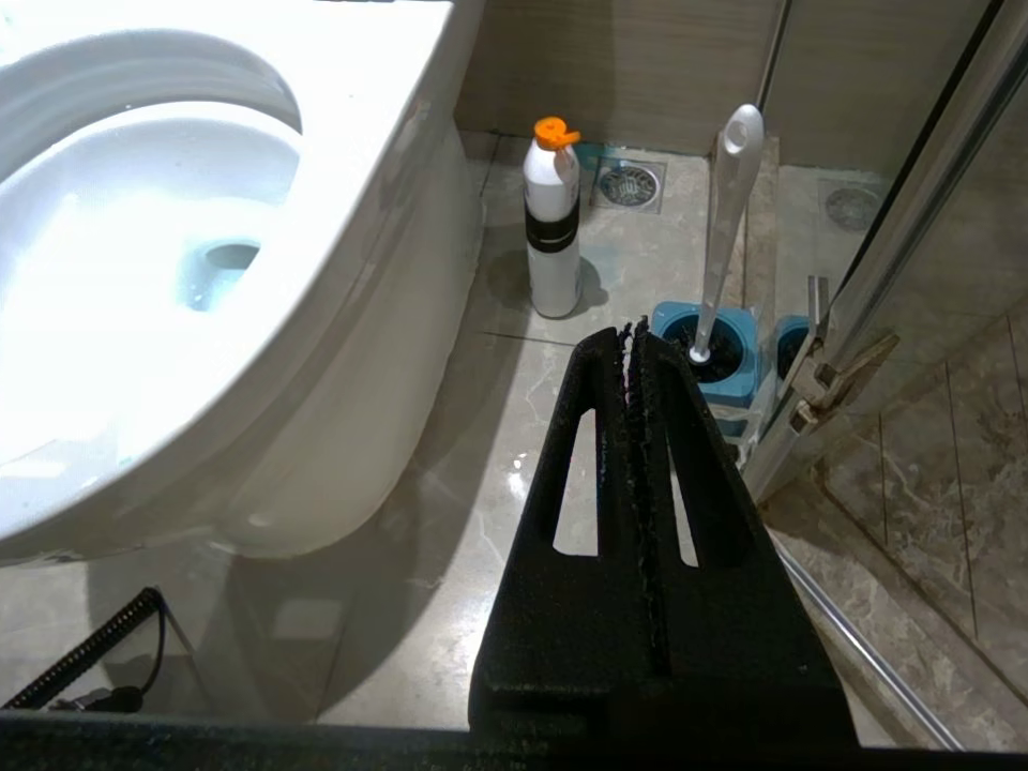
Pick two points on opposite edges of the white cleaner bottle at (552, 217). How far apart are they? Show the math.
True span ≈ 5.7 cm
Endpoints: (525, 217), (579, 217)
Span in pixels = 579 - 525 = 54 px
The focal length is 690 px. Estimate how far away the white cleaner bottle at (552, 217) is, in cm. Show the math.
Depth = focal length * true span / span in pixels = 690 * 5.7 / 54 = 72.8 cm
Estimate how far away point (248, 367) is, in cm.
37.5
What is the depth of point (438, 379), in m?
0.827
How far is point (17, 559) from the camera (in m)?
0.351
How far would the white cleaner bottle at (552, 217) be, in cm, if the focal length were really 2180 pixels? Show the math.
Depth = focal length * true span / span in pixels = 2180 * 5.7 / 54 = 230.1 cm
